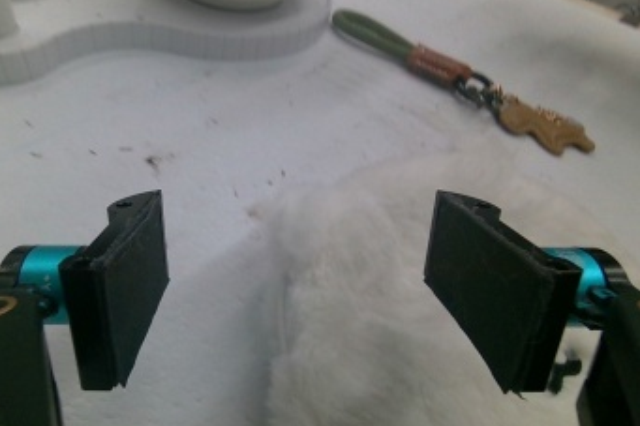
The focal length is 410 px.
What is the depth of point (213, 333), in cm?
13.3
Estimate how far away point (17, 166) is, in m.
0.164
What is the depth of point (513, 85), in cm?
28.8
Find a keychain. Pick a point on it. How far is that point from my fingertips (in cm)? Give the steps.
Where the fingertips would meet: at (295, 241), depth: about 11.4 cm
Keychain: at (554, 130), depth: about 24.5 cm
Ahead = object depth - fingertip depth = 24.5 - 11.4 = 13.1 cm
Right of the fingertips: about 16.8 cm
Down from the fingertips: about -5.8 cm
Distance = sqrt(ahead^2 + right^2 + down^2) = sqrt(13.1^2 + 16.8^2 + (-5.8)^2) = 22.1 cm
